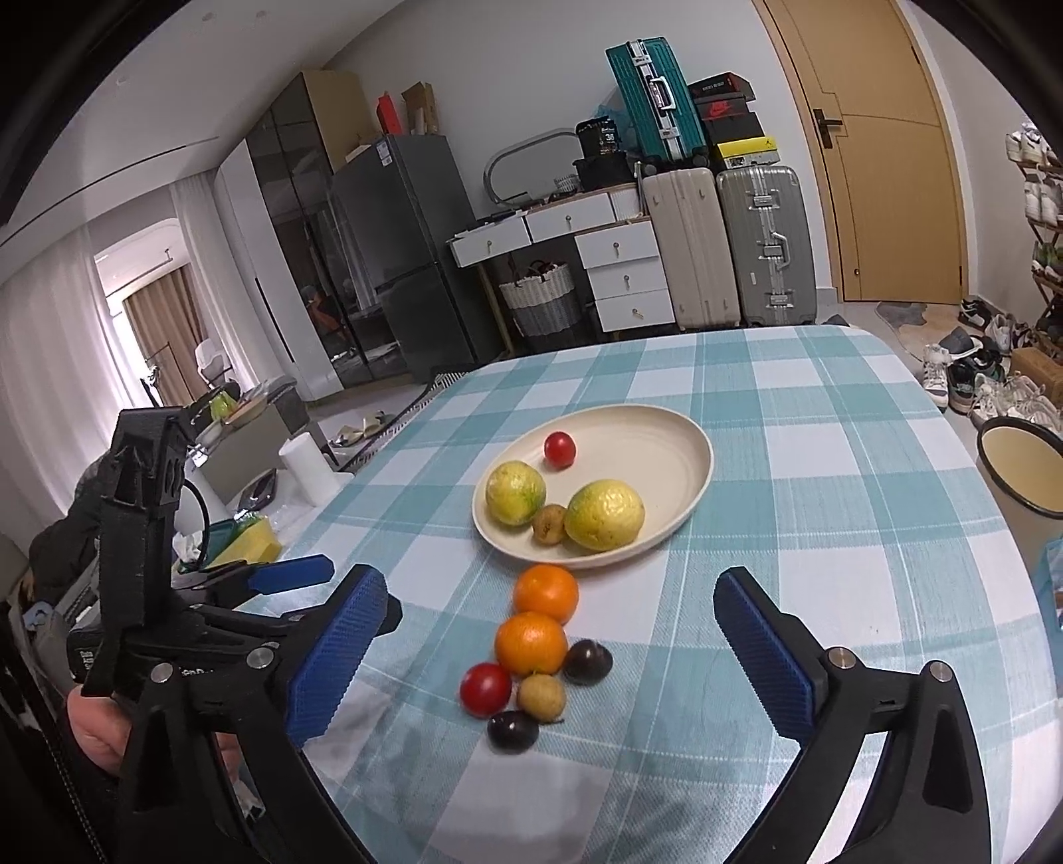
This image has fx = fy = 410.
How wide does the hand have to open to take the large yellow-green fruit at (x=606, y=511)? 5.1 centimetres
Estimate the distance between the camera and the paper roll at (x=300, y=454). 71.0 centimetres
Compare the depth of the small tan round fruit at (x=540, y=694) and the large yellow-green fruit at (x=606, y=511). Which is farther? The large yellow-green fruit
